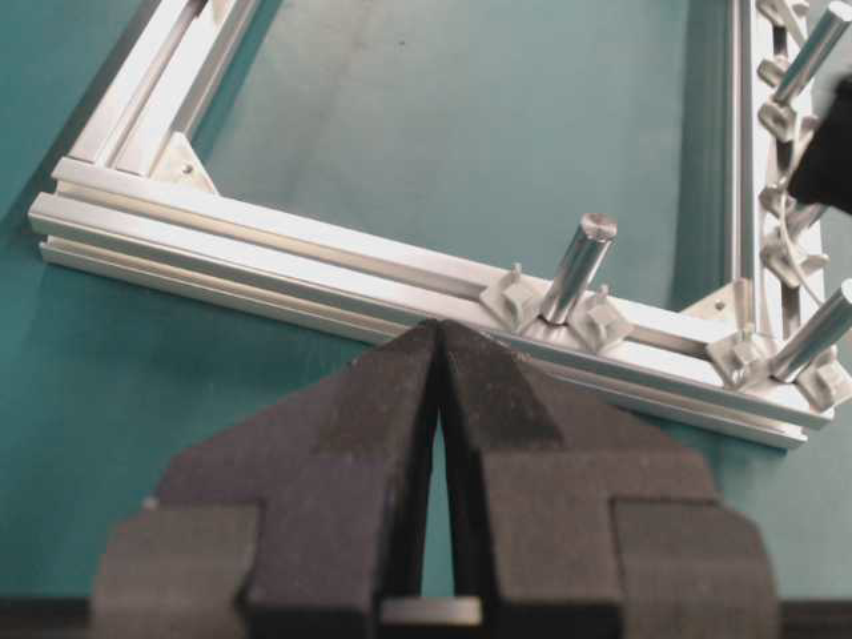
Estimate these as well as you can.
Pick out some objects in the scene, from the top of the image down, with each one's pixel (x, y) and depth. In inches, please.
white plastic clip: [771, 71]; 15.9 in
silver metal rod: [800, 217]; 13.6 in
silver metal rod: [734, 224]; 14.7 in
silver metal rod: [595, 233]; 10.8 in
white plastic clip: [775, 254]; 13.7 in
white plastic clip: [511, 300]; 12.3 in
silver metal rod: [832, 320]; 11.1 in
white plastic clip: [597, 322]; 12.3 in
white plastic clip: [742, 358]; 12.3 in
white plastic clip: [824, 381]; 12.4 in

